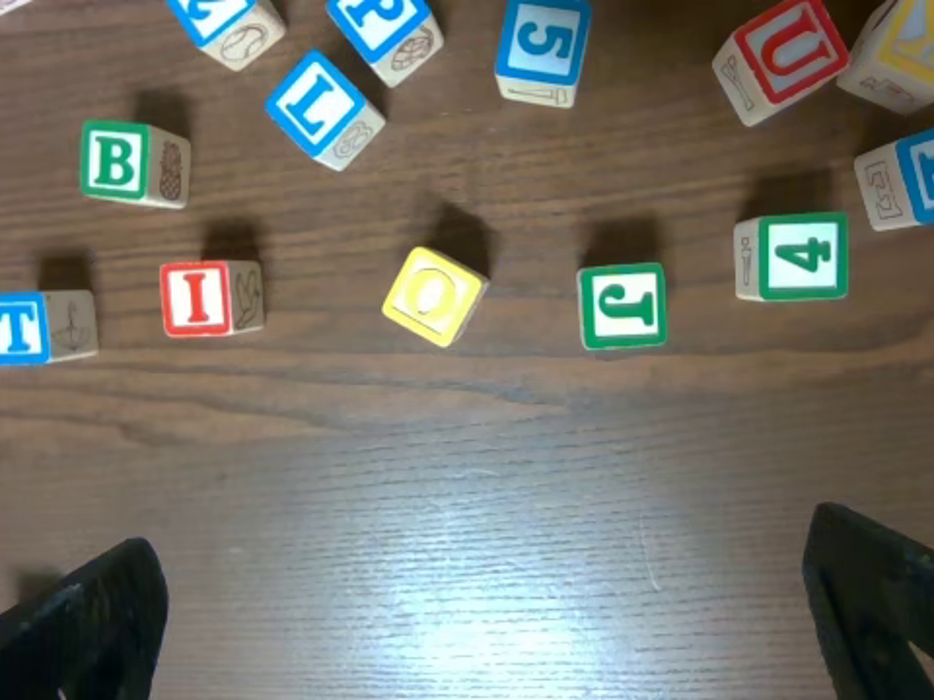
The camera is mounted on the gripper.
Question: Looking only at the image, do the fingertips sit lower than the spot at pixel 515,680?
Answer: No.

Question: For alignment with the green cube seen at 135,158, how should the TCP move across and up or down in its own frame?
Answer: Left by 0.132 m / up by 0.036 m.

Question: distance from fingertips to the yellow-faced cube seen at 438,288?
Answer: Approx. 0.155 m.

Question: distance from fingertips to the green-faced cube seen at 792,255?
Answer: Approx. 0.184 m.

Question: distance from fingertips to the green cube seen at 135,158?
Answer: Approx. 0.231 m.

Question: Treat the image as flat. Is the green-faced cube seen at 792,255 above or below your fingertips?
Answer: Above.

